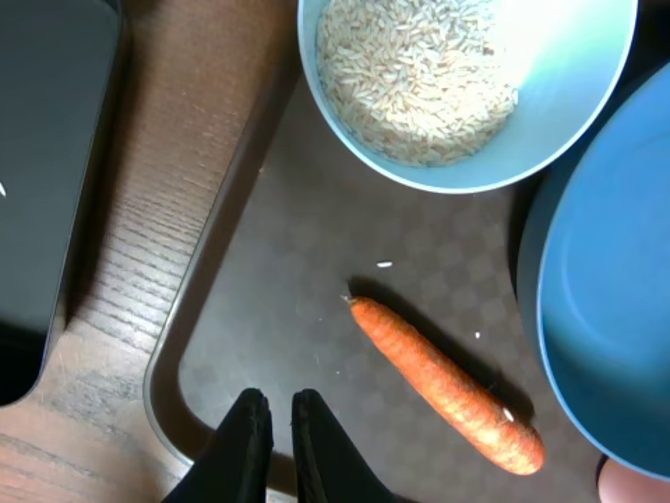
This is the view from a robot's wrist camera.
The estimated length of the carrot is 124 mm.
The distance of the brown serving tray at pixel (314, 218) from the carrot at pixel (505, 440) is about 142 mm.
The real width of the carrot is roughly 22 mm.
